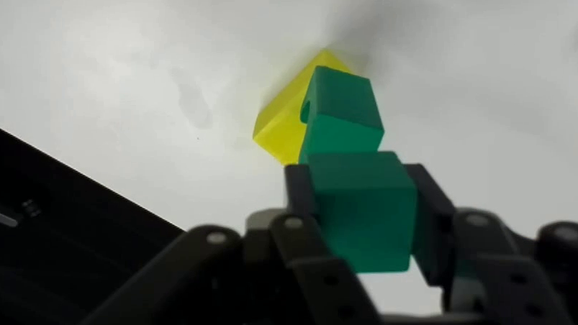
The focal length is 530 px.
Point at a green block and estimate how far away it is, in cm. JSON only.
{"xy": [364, 187], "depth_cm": 14.9}
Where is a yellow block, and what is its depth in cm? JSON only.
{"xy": [278, 135], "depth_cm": 28.7}
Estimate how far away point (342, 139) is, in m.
0.221
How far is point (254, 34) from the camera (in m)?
0.295
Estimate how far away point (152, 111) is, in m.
0.321
